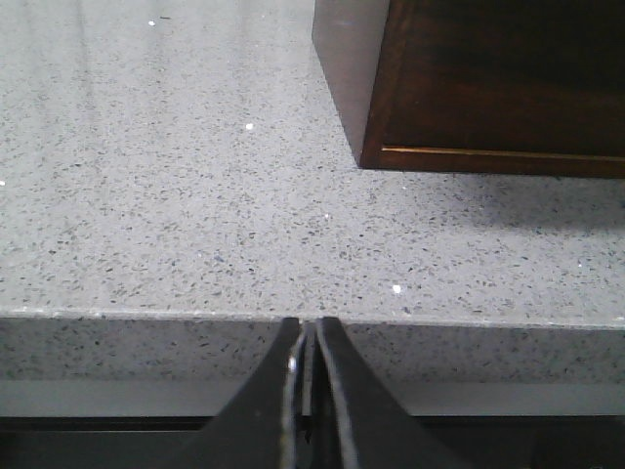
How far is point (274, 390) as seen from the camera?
0.079 metres

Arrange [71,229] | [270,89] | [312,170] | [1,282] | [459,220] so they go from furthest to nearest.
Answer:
[270,89], [312,170], [459,220], [71,229], [1,282]

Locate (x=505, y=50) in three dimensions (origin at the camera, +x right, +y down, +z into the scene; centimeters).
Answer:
(10.0, -8.6, 25.3)

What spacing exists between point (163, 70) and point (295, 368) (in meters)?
0.333

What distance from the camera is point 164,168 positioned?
260mm

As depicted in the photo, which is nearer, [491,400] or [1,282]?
[1,282]

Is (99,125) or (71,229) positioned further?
(99,125)

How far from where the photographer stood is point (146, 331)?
183mm

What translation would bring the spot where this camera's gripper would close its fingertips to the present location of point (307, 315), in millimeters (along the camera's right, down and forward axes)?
(-2, 6, 71)

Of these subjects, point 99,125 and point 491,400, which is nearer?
point 491,400

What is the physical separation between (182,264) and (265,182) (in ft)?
0.243

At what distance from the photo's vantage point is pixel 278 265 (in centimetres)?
20.8

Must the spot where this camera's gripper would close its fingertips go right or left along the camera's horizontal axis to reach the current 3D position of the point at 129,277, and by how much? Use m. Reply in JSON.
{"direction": "left", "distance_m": 0.073}

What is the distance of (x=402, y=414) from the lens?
0.244 feet

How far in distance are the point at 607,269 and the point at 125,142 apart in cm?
25.9

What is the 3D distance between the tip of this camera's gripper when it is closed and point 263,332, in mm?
74

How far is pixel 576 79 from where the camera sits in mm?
264

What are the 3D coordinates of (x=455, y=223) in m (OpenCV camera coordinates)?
(0.072, 0.004, 0.245)

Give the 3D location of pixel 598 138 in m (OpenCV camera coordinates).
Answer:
(0.168, -0.045, 0.287)

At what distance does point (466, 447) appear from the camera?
209 millimetres

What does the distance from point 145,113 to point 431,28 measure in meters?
0.181

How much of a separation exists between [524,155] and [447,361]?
0.147 meters

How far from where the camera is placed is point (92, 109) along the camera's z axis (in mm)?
306

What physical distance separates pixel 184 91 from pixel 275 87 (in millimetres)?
68

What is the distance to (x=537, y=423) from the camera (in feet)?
0.730

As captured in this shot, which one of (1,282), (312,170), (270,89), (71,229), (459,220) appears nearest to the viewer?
(1,282)

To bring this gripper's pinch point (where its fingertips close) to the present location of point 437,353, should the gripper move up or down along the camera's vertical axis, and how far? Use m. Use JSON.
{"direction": "down", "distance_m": 0.024}
